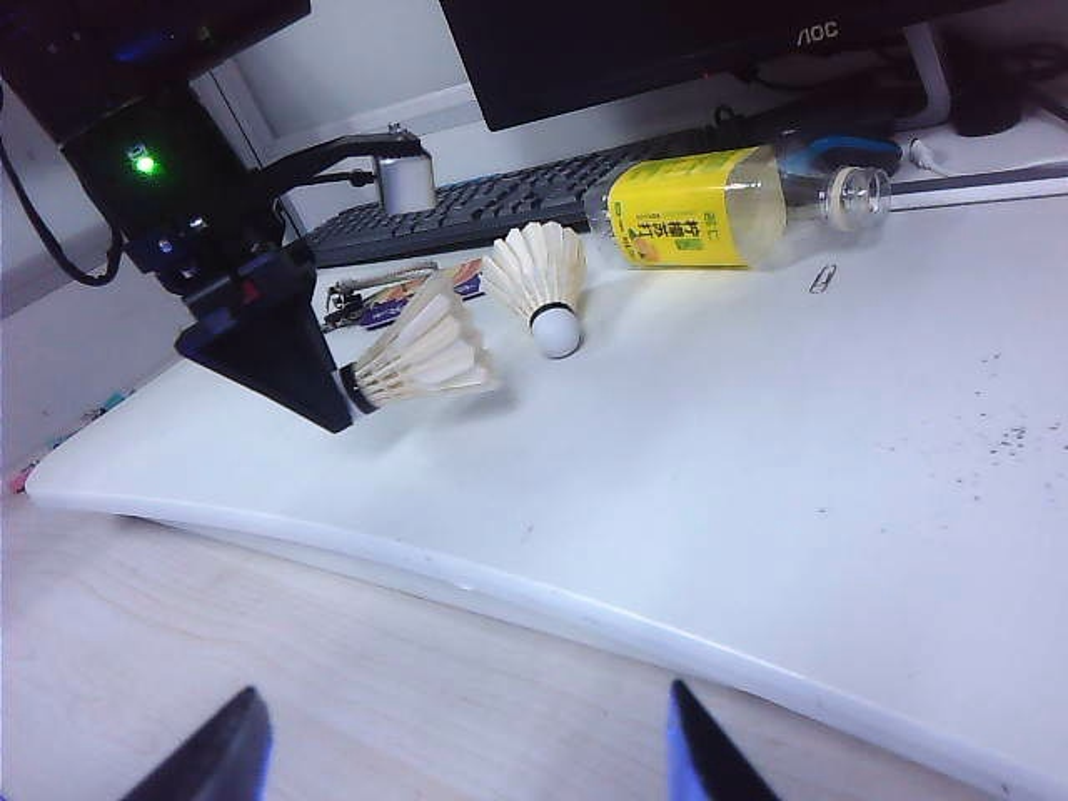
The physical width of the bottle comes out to 6.3 cm.
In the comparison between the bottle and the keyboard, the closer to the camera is the bottle.
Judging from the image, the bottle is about 17.5 cm long.
